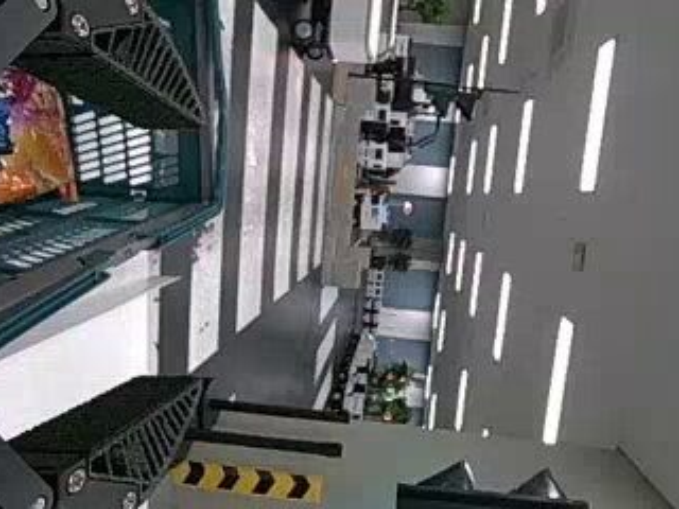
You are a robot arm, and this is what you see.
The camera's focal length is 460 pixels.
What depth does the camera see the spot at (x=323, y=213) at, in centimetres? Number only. 640.5
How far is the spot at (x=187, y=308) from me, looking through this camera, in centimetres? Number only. 252.0
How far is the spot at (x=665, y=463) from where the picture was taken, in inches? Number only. 95.9
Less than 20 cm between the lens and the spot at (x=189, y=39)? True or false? False
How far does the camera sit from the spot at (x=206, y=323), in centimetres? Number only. 276.9
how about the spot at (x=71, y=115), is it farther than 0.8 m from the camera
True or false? False
